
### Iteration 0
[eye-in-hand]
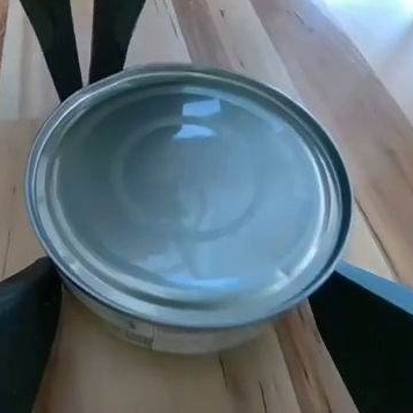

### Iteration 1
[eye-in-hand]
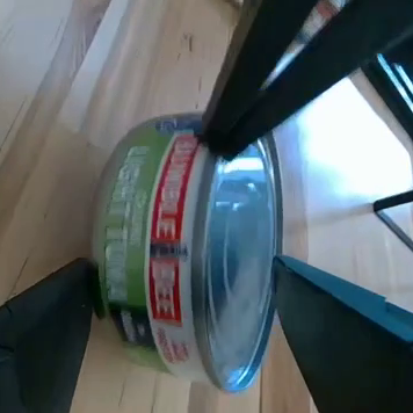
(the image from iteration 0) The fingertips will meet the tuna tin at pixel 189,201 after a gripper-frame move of 0.1in left, 1.0in up and 0.5in back.
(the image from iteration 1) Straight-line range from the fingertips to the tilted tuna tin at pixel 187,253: 1.1in.
